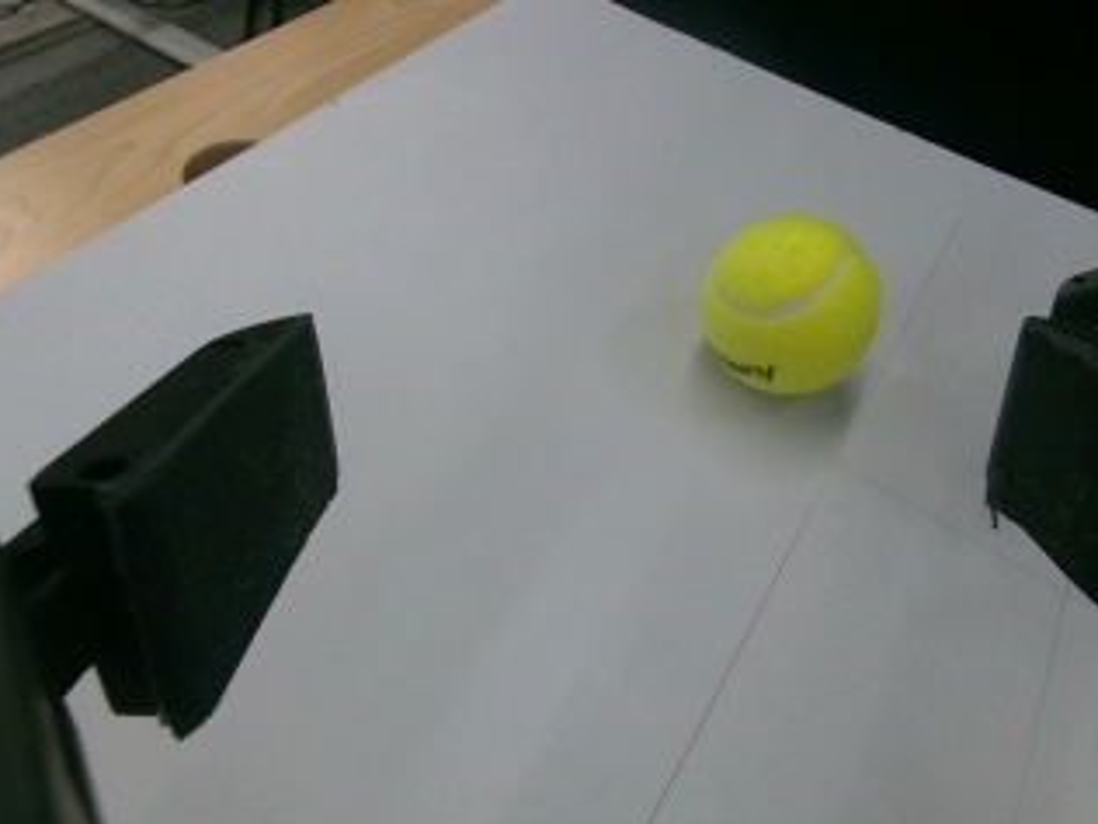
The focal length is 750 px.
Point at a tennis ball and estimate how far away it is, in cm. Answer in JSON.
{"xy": [790, 290], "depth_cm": 25.7}
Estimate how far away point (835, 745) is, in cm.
22.3
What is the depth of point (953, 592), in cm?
26.1
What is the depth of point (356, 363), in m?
0.283
